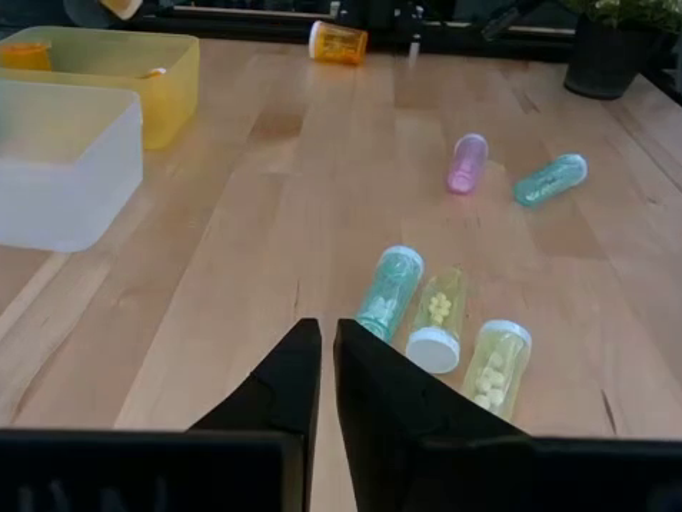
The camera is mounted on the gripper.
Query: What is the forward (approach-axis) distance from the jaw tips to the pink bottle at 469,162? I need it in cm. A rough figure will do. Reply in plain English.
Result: To be level with the pink bottle at 469,162, the gripper must still advance 30 centimetres.
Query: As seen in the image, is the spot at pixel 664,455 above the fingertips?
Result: No.
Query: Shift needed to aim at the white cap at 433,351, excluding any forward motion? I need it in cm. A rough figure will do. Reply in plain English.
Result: The lateral and vertical move bringing the gripper in line with the white cap at 433,351 is 7 centimetres right and 7 centimetres down.
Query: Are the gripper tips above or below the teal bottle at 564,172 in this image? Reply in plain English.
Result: The gripper tips appear below the teal bottle at 564,172 in the image.
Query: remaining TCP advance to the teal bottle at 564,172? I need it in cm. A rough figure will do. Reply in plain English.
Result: The gripper's remaining advance to be level with the teal bottle at 564,172 is 28 centimetres.
